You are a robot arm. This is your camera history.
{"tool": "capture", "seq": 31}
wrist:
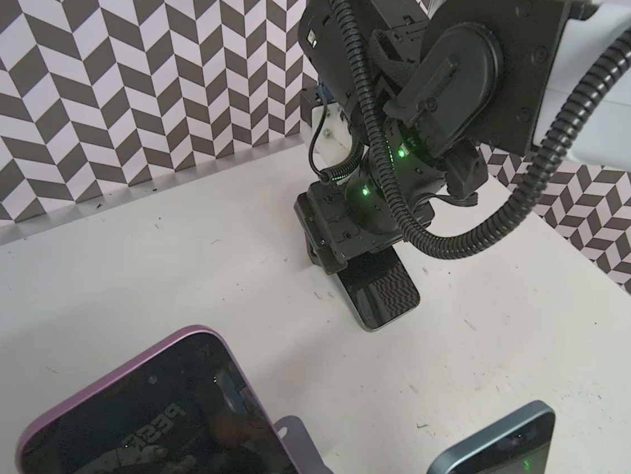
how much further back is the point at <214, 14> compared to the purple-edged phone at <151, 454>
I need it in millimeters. 257 mm farther.
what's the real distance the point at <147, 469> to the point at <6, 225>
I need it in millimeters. Estimated: 356 mm.
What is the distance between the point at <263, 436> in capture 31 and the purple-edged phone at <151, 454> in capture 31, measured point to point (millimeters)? Straight line: 47 mm.
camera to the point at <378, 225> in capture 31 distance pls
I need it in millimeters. The camera is 308 mm from the point at <378, 225> in capture 31.
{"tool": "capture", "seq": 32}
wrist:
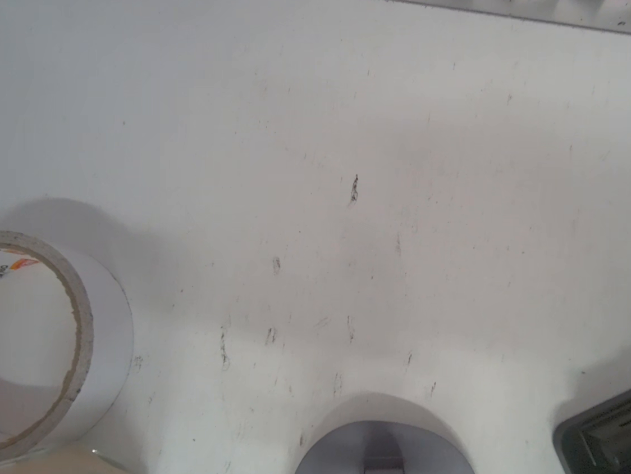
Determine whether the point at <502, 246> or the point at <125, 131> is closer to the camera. The point at <502, 246> is closer to the camera.
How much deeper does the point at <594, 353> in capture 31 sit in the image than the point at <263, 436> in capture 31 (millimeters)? The point at <594, 353> in capture 31 is farther by 190 mm.
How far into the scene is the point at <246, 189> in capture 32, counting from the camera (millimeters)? It's 203 mm away.
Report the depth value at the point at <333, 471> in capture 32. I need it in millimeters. Looks like 154 mm.
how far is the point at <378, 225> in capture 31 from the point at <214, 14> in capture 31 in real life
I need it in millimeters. roughly 255 mm
